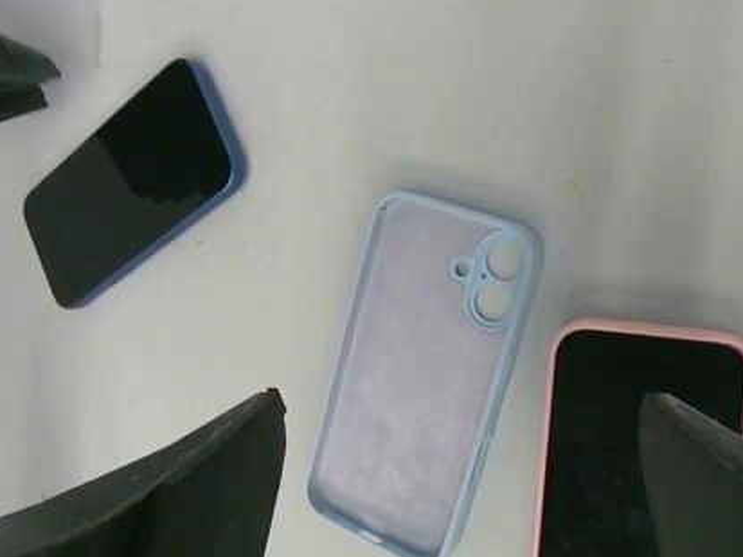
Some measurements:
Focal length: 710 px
the light blue phone case at (432,335) longest dimension (mm): 155
the light blue phone case at (432,335) or the pink-cased phone in front: pink-cased phone
